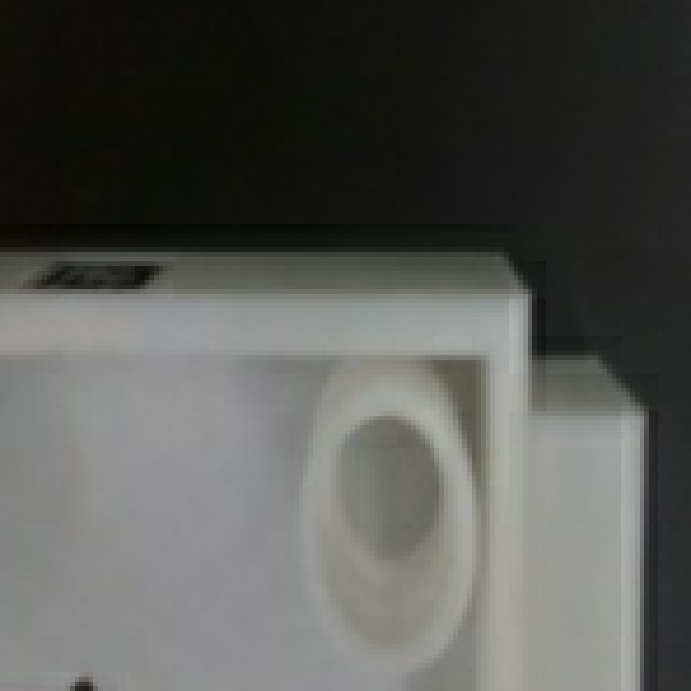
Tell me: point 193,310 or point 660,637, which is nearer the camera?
point 193,310
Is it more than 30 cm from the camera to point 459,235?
no
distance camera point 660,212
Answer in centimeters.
15.6 cm
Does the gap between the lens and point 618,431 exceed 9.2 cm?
yes
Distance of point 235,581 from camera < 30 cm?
yes
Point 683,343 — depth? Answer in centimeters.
15.9 cm
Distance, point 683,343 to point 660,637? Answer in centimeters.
3.8 cm
